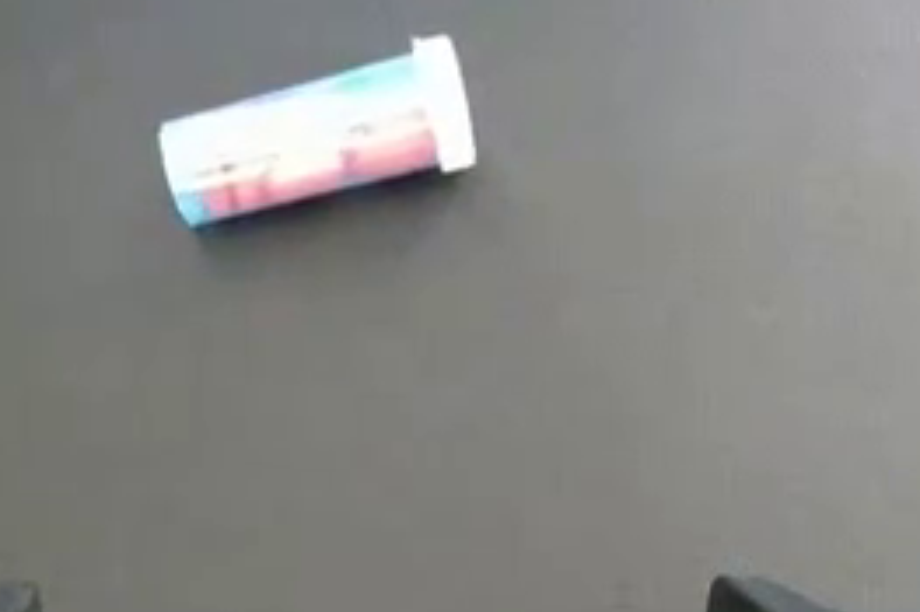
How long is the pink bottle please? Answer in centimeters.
6.3 centimeters end to end.
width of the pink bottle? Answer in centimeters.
Maybe 2.4 centimeters.
